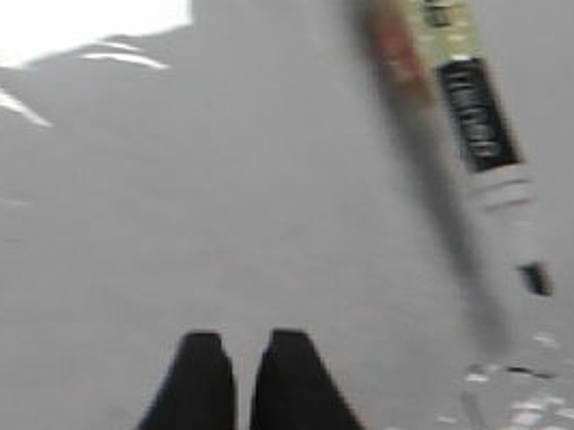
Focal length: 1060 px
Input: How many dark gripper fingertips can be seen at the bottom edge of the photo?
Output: Two
Input: From where the camera stands, is the marker located at (439, 46) or the surface at (3, 342) closer?
Output: The surface at (3, 342) is nearer the lens.
Input: What's the camera depth reading for the surface at (329, 18)?
Output: I'd say 28.3 centimeters.
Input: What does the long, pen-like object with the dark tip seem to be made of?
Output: Its body seems to be made of plastic.
Input: Estimate how far the surface at (7, 426) lies from the marker located at (439, 46) in the physical scene.
Output: The distance is about 14.0 centimeters.
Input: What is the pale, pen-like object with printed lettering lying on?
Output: It is lying on a smooth grey surface.
